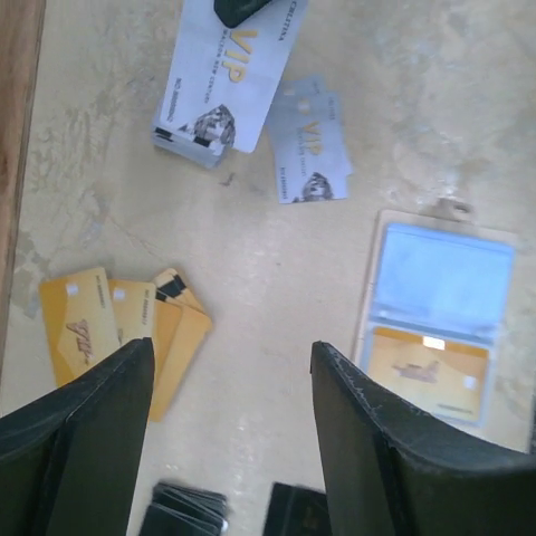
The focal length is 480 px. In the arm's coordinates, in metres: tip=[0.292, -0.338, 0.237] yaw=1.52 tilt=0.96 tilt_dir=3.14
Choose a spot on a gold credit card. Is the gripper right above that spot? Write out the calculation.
Gold credit card: at (131, 293)
Going straight down, the gripper lands at: (261, 336)
Gap right in the picture: about -0.095 m
Gap up in the picture: about 0.031 m
Picture right, in the arm's axes = (cos(yaw), sin(yaw)) = (cos(1.52), sin(1.52)) = (0.051, 0.999)
Picture up, in the arm's axes = (-sin(yaw), cos(yaw)) = (-0.999, 0.051)
Move = gap right * picture right + gap up * picture up = -0.095 * (0.051, 0.999) + 0.031 * (-0.999, 0.051) = (-0.036, -0.093) m
Goal = tip + move = (0.292, -0.338) + (-0.036, -0.093) = (0.256, -0.431) m
Distance to move = sqrt((-0.036)^2 + (-0.093)^2) = 0.100 m
Lined up (within 0.02 m)? 0.100 >= 0.02, so no
